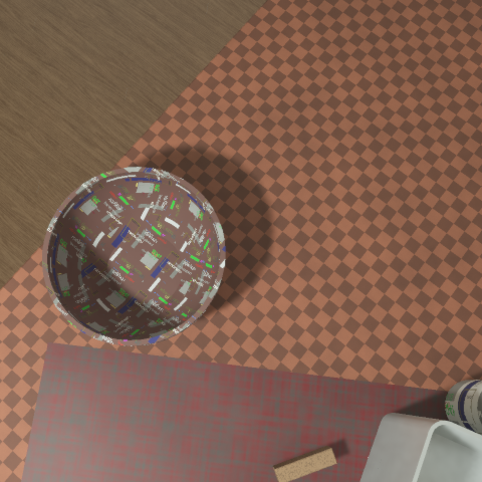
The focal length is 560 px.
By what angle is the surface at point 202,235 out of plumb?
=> 30°
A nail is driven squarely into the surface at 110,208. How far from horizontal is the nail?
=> 32°
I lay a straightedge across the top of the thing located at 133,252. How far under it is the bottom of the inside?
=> 3.1 in
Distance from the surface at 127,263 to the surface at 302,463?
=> 10.3 in
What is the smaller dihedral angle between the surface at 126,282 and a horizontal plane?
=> 0°
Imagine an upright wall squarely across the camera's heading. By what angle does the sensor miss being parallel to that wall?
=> 75°
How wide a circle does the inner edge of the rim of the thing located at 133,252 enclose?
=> 6.2 in
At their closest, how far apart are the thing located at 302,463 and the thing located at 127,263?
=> 6.1 in
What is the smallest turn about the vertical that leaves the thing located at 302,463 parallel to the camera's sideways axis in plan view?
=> 20°
